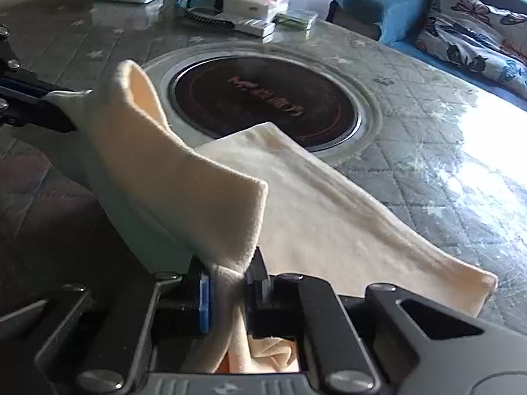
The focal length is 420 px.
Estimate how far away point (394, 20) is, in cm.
156.0
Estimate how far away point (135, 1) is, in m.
0.79
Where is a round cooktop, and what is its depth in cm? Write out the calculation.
Pixel: (224, 95)
Edge pixels: (168, 87), (359, 113)
Size in pixels = √((359 - 168)² + (113 - 87)²) = 193 px
Real size ≈ 24.7 cm
Distance = focal length × real size / size in pixels = 420 × 24.7 / 193 = 53.8 cm
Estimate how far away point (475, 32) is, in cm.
162.5
